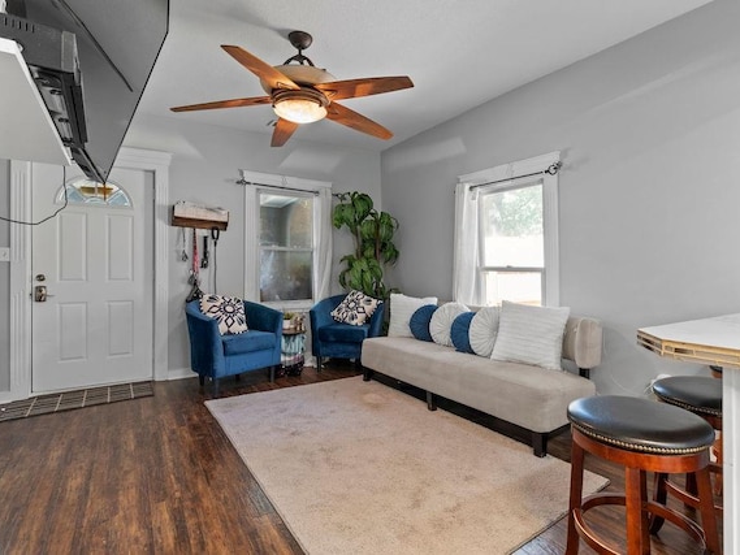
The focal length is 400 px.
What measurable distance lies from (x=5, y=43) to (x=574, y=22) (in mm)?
2989

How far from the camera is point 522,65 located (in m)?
3.09

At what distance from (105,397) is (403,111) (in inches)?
150

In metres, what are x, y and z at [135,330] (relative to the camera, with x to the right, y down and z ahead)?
(-2.32, 0.53, 3.99)

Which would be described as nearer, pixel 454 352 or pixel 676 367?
pixel 676 367

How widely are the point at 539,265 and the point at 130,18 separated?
126 inches

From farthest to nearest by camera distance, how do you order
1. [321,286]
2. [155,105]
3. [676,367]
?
[321,286] > [155,105] > [676,367]

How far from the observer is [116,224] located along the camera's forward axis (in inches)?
153

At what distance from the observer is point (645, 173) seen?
2641mm

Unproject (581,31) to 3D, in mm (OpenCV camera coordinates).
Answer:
(1412, -1636, 2644)

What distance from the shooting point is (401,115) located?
161 inches

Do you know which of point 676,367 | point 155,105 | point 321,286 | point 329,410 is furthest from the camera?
point 321,286

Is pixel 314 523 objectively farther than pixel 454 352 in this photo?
No

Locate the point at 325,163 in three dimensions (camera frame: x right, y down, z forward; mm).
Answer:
(-553, -1438, 5021)

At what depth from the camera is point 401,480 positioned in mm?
2098

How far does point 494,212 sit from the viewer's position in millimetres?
3855

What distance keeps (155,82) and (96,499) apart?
122 inches

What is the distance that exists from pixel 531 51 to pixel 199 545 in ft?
11.6

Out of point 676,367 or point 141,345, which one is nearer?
point 676,367

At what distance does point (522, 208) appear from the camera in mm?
3576

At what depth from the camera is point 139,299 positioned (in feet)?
13.1

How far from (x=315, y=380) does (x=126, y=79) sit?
3.27m

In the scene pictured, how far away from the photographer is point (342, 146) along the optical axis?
511 centimetres
